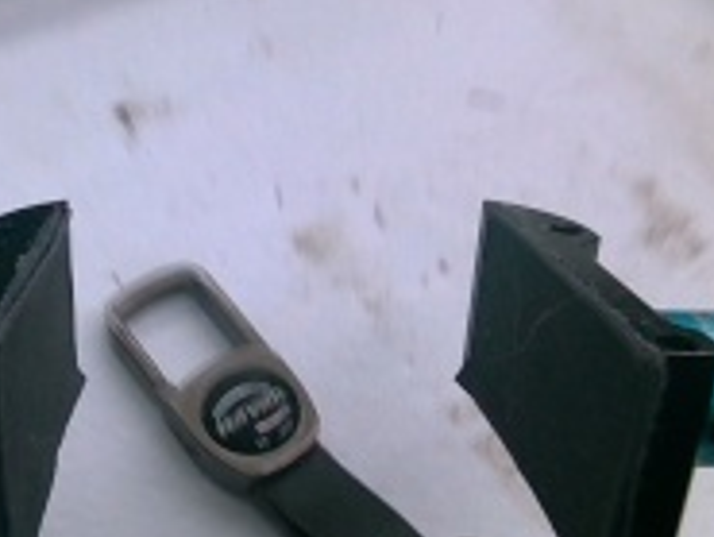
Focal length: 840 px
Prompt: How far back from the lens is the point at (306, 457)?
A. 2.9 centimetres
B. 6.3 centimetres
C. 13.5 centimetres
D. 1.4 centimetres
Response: C. 13.5 centimetres

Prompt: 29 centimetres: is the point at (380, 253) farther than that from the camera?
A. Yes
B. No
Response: B. No

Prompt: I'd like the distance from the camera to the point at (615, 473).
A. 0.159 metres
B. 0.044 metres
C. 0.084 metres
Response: C. 0.084 metres

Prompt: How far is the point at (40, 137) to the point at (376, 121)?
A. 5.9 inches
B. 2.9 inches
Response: B. 2.9 inches

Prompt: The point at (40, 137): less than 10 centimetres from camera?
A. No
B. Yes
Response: A. No

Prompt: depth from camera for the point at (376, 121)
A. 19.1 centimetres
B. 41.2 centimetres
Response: A. 19.1 centimetres

